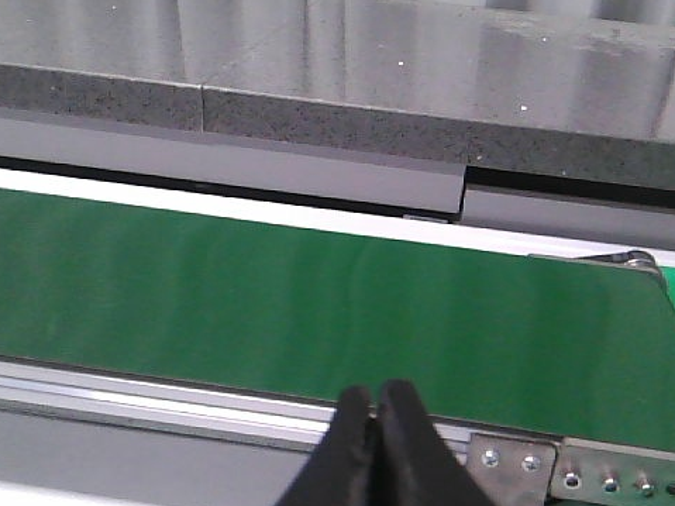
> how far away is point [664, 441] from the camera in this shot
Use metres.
It's about 0.269 metres away.
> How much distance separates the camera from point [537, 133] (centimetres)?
Somewhere near 54.1 centimetres.
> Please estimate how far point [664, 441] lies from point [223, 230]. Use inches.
Somewhere around 10.0 inches.
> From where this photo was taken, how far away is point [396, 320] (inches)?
13.2 inches from the camera.
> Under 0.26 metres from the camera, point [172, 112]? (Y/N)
N.
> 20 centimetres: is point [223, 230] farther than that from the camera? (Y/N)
Y.
